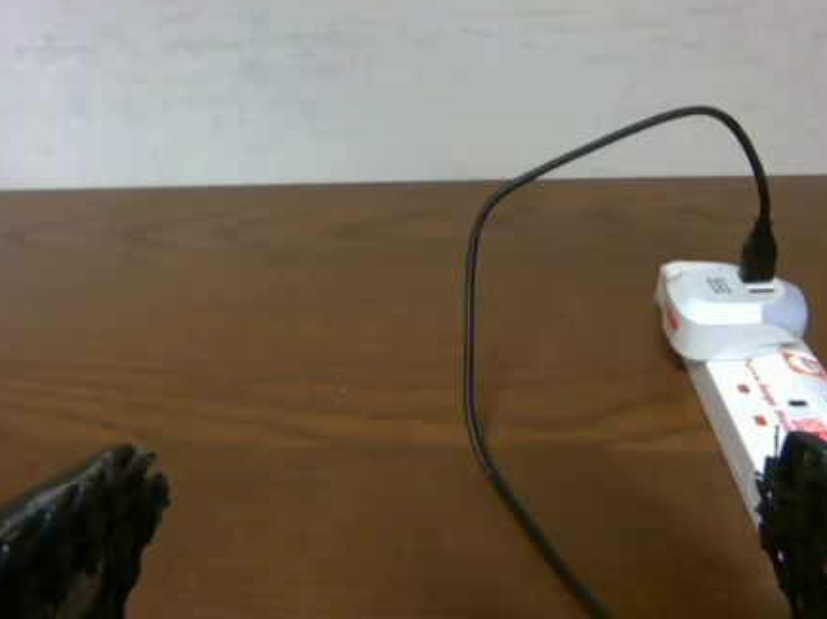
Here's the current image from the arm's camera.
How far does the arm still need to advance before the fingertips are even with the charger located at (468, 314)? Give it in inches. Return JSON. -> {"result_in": 11.1}
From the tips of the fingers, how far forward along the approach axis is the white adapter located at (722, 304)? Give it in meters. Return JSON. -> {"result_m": 0.215}
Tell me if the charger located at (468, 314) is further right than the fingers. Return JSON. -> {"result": true}
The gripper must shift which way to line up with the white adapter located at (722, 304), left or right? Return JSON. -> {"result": "right"}
